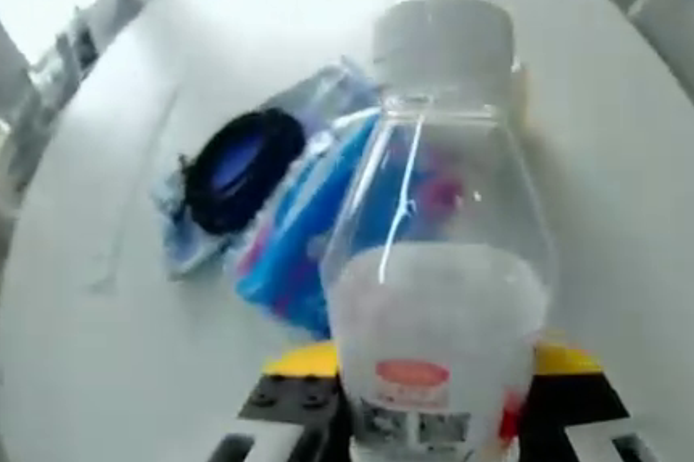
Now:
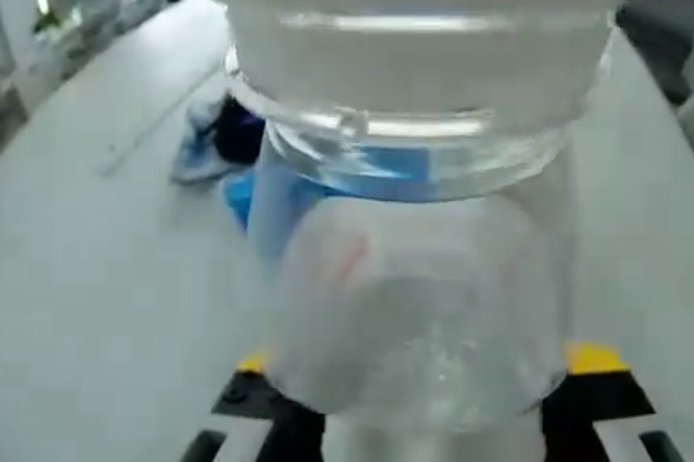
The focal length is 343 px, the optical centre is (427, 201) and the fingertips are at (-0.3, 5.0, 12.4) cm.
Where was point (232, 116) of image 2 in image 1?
[202, 183]
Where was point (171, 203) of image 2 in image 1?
[181, 300]
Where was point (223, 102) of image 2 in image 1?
[181, 172]
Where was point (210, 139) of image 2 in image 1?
[188, 218]
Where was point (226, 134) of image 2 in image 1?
[203, 207]
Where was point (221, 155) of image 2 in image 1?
[208, 231]
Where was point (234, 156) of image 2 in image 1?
[223, 227]
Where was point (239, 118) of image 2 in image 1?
[210, 182]
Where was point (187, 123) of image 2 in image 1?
[158, 210]
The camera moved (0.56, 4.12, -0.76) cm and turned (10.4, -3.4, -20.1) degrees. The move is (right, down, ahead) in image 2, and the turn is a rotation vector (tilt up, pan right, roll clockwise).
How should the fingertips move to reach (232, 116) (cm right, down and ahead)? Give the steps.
In image 1: (202, 183)
Lens distortion: large, but it has little effect on this depth
Without the rotation = (202, 183) rotated by (-10.4, 3.4, 20.1) degrees = (241, 174)
Disparity in y = 174 - 116 = 58 px
Pixels from centre = 174 - 201 = -27 px
Depth = (focal length * move down - pixels from centre * move ahead) / disparity = (343 * 4.12 - (-27) * (-0.76)) / 58 = (1413.16 - 20.52) / 58 = 1392.64 / 58 = 24.0 cm
Right of the camera ~ -15.9 cm
Down from the camera ~ -6.9 cm
Offset = (right, down, depth) - fingertips = (-15.9, -6.9, 24.0) - (-0.3, 5.0, 12.4) = (-15.6, -11.9, 11.6) cm
Between the fingers? no
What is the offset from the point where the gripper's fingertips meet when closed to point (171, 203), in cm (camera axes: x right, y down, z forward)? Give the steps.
In image 1: (181, 300)
Lens distortion: large, but it has little effect on this depth
Without the rotation = (181, 300) rotated by (-10.4, 3.4, 20.1) degrees = (171, 274)
Disparity in y = 274 - 203 = 71 px
Pixels from centre = 274 - 201 = 73 px
Depth = (focal length * move down - pixels from centre * move ahead) / disparity = (343 * 4.12 - 73 * (-0.76)) / 71 = (1413.16 - (-55.48)) / 71 = 1468.64 / 71 = 20.7 cm
Right of the camera ~ -19.5 cm
Down from the camera ~ 0.2 cm
Offset = (right, down, depth) - fingertips = (-19.5, 0.2, 20.7) - (-0.3, 5.0, 12.4) = (-19.2, -4.8, 8.3) cm
Between the fingers? no
